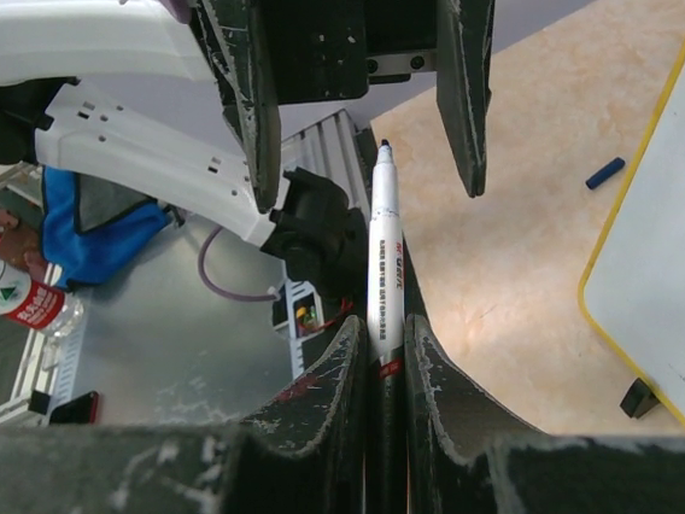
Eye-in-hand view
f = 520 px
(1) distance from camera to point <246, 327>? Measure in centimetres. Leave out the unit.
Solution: 64.9
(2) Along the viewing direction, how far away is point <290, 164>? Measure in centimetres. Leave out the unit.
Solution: 78.8
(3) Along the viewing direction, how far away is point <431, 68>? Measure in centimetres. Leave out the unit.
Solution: 22.2
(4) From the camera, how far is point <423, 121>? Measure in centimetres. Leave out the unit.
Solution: 69.2
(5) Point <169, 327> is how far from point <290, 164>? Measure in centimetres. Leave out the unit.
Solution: 28.3
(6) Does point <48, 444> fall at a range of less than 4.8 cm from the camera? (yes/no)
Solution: Yes
